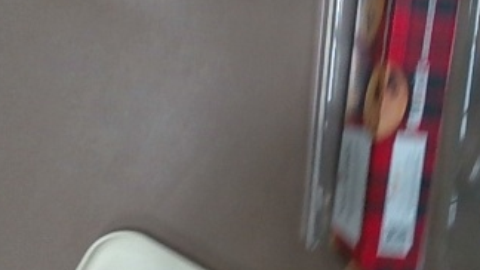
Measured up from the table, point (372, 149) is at eleven centimetres.
